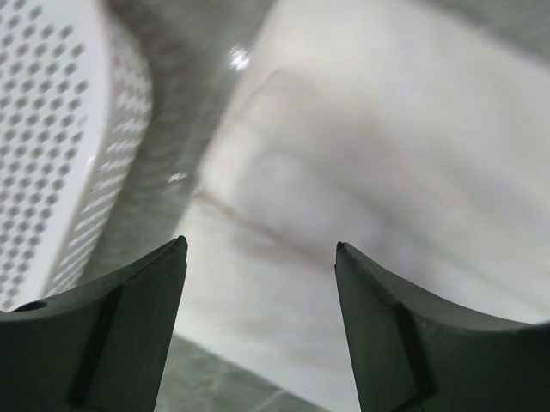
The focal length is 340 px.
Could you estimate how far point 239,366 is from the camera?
0.24 metres

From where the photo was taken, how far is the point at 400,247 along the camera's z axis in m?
0.21

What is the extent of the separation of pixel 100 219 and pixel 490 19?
253 mm

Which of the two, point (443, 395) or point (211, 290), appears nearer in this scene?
point (443, 395)

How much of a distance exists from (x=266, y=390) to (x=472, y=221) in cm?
18.3

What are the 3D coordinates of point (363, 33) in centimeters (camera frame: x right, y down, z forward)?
(5.0, -9.8, 18.8)

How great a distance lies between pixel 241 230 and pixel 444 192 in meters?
0.13

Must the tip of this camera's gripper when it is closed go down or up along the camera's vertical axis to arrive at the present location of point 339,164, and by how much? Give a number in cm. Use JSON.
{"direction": "up", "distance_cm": 4.4}

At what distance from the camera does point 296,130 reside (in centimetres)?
20.3

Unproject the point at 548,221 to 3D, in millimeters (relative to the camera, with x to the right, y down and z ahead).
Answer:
(164, 8, 198)

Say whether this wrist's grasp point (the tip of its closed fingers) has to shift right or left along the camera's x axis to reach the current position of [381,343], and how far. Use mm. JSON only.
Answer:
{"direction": "right", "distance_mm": 34}

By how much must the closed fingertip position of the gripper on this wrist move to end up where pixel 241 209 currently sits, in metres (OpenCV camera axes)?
(-0.015, -0.017, 0.067)

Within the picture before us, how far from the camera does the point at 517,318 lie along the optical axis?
0.693 ft

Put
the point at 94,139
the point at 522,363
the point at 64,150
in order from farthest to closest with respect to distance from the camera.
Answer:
the point at 64,150 → the point at 94,139 → the point at 522,363

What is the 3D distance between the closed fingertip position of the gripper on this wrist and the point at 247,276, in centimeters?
8.2

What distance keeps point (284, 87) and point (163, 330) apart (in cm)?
14.7

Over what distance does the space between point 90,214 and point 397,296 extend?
17.0 cm

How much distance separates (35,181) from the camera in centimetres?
22.4

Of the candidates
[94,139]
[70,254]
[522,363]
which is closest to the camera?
[522,363]

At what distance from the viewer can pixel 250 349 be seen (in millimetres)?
238

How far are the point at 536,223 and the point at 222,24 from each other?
221 millimetres

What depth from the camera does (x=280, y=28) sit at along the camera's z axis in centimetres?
19.2

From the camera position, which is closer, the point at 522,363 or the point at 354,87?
the point at 522,363

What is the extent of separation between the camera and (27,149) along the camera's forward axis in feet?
0.72

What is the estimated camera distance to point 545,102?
0.607 feet

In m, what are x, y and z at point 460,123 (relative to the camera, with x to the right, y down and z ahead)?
(0.107, -0.049, 0.192)

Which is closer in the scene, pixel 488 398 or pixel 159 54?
pixel 488 398
